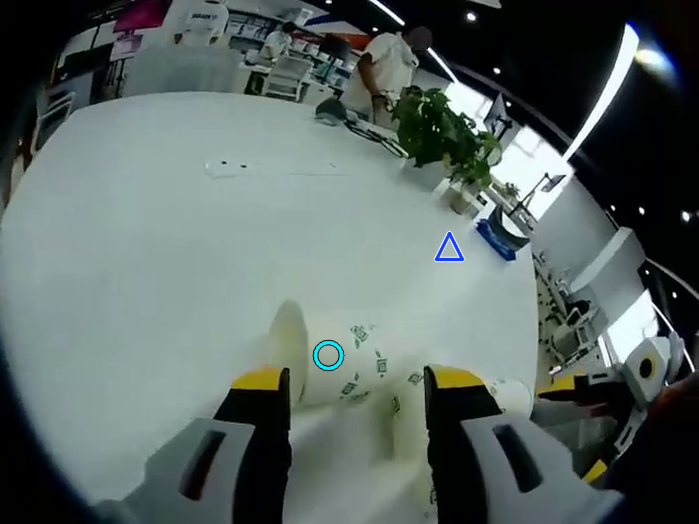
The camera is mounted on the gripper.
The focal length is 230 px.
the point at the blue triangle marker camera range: 0.47 m.
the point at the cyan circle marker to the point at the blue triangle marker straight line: 0.42 m.
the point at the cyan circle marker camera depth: 0.12 m.
